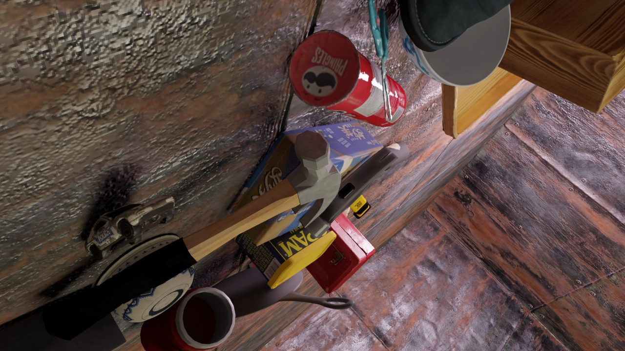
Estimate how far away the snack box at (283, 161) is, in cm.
65.5
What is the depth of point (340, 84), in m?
0.492
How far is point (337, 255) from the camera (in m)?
0.934
